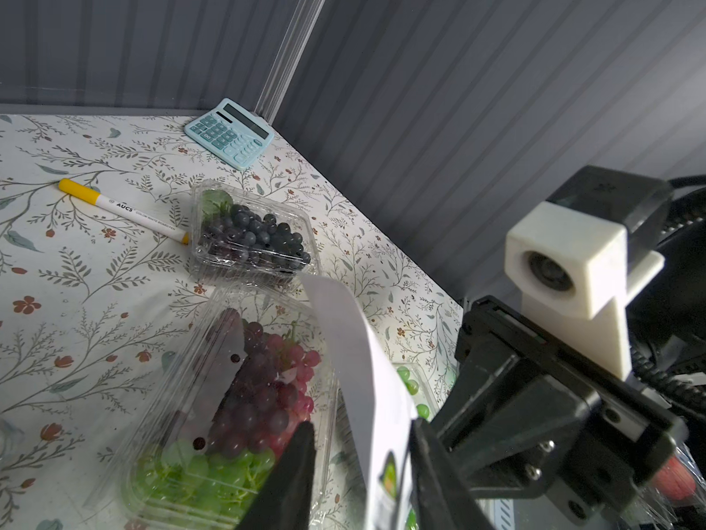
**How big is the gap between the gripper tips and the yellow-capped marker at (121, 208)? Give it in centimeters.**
Roughly 40.6 centimetres.

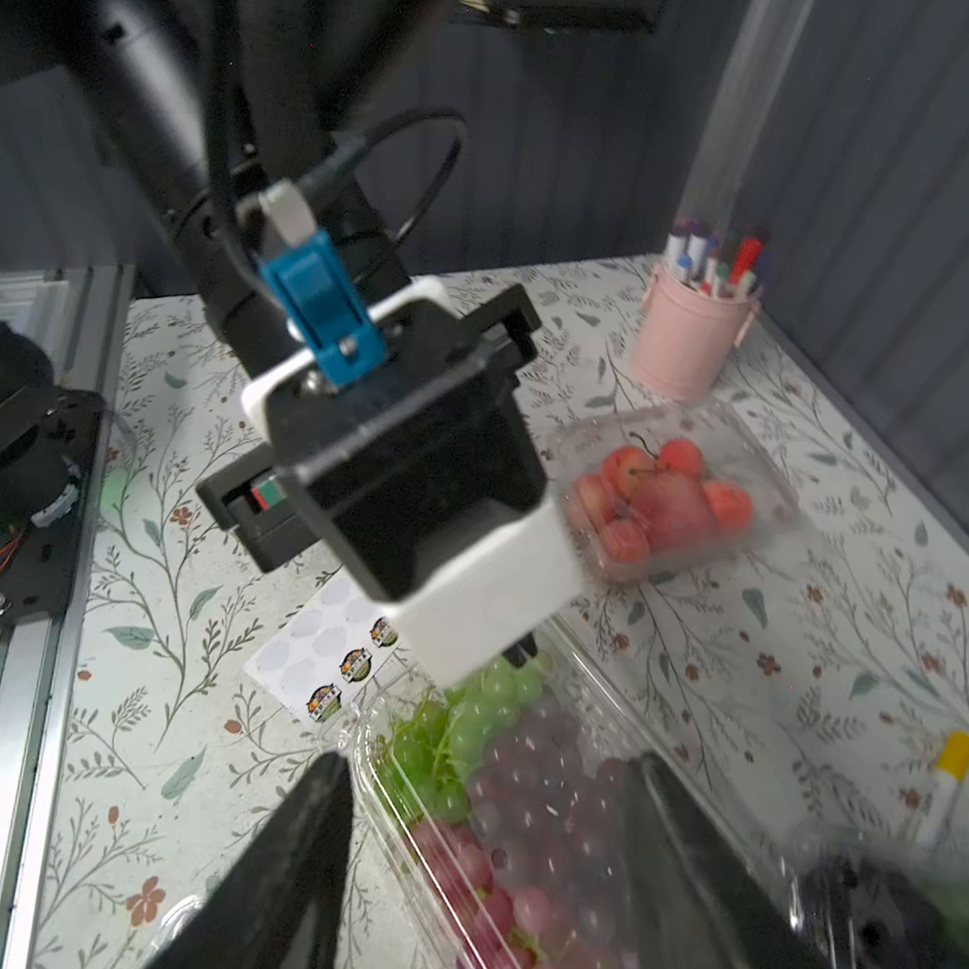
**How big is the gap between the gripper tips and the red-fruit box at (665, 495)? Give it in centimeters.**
Roughly 36.3 centimetres.

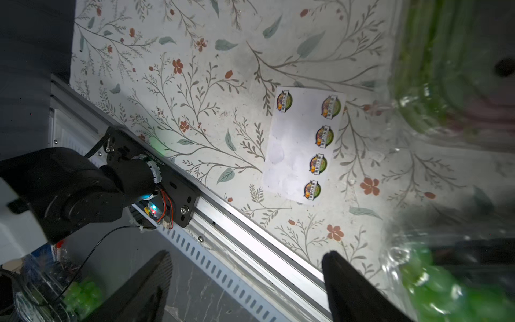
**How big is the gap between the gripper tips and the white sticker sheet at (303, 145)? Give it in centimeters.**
Roughly 14.1 centimetres.

